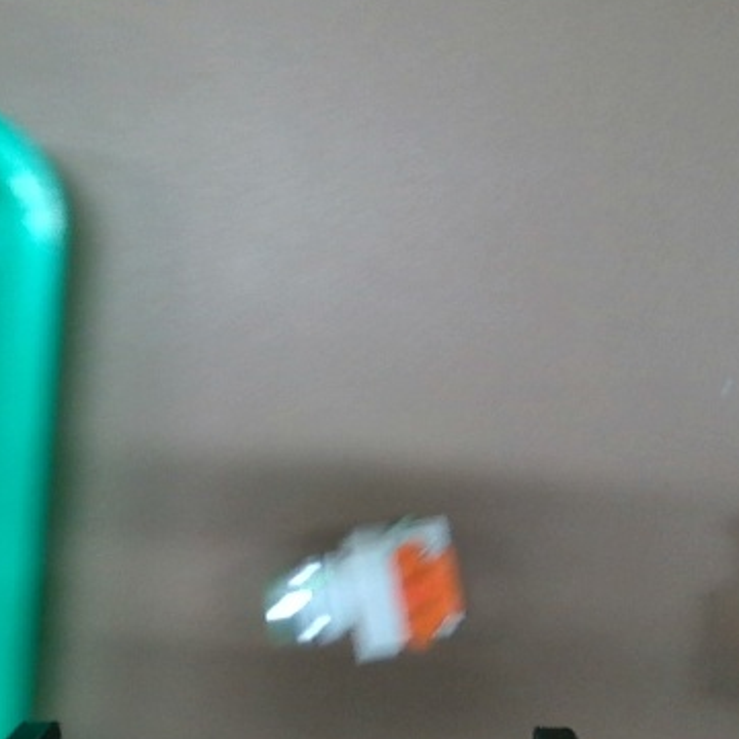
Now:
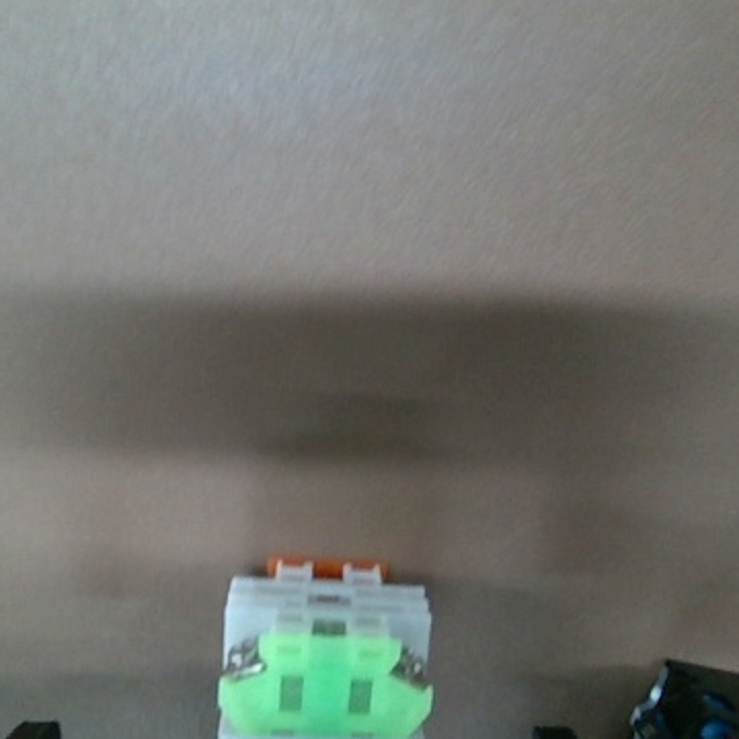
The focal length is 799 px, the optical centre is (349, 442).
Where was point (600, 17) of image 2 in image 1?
[597, 645]
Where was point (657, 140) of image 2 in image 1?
[623, 691]
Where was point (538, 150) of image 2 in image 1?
[571, 694]
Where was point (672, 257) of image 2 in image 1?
[632, 738]
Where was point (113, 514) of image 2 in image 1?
out of view
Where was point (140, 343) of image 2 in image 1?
out of view
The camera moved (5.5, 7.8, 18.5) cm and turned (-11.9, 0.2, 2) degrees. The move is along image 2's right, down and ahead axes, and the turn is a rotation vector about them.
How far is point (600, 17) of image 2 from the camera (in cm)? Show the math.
In image 1: (597, 645)
Lens distortion: small
Corrected for the turn = (597, 645) rotated by (11.9, -0.2, -2) degrees = (591, 466)
Parallax in y = 466 - 17 = 449 px
Pixels from centre = 466 - 442 = 24 px
Depth = (focal length * move down - pixels from centre * move ahead) / parallax = (799 * 7.8 - 24 * 18.5) / 449 = (6232.2 - 444) / 449 = 5788.2 / 449 = 12.9 cm
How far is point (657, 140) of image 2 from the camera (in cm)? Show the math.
In image 1: (623, 691)
Lens distortion: small
Corrected for the turn = (623, 691) rotated by (11.9, -0.2, -2) degrees = (614, 508)
Parallax in y = 508 - 140 = 368 px
Pixels from centre = 508 - 442 = 66 px
Depth = (focal length * move down - pixels from centre * move ahead) / parallax = (799 * 7.8 - 66 * 18.5) / 368 = (6232.2 - 1221) / 368 = 5011.2 / 368 = 13.6 cm
